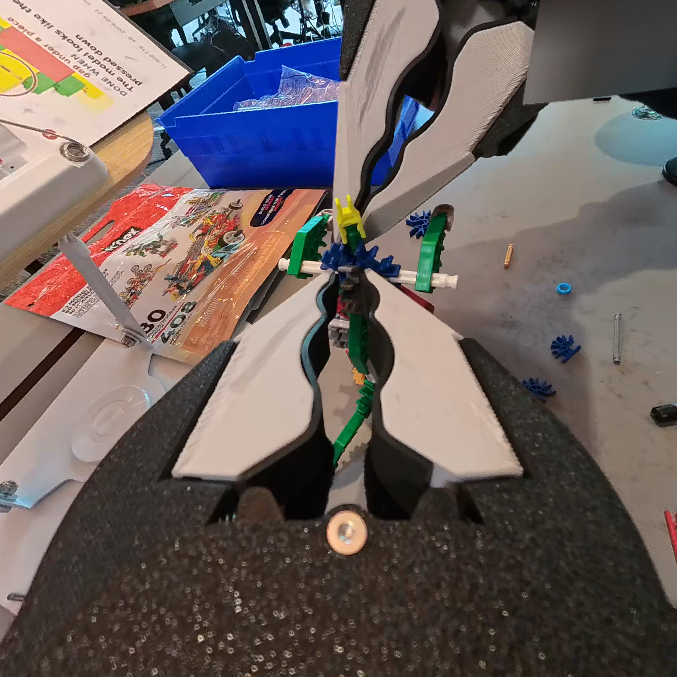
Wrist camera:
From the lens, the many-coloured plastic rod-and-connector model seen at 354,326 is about 156 mm away.
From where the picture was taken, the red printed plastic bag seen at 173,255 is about 408 mm away.
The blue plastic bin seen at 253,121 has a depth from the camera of 374 mm.
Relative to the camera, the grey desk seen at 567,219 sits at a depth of 300 mm.
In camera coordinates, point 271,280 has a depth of 341 mm.
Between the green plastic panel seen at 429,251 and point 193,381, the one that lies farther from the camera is the green plastic panel seen at 429,251.
